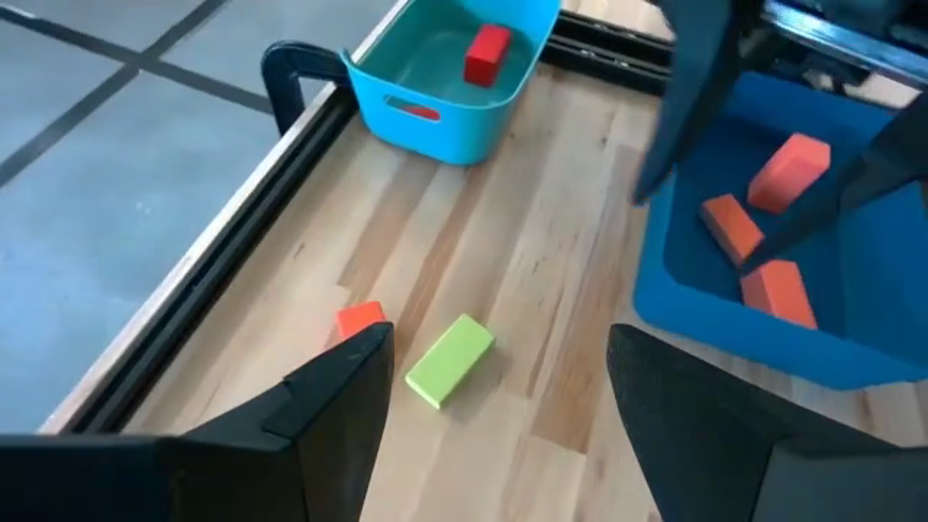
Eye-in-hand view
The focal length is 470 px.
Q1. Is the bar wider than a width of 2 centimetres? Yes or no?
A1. Yes

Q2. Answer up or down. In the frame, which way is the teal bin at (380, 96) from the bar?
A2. Up

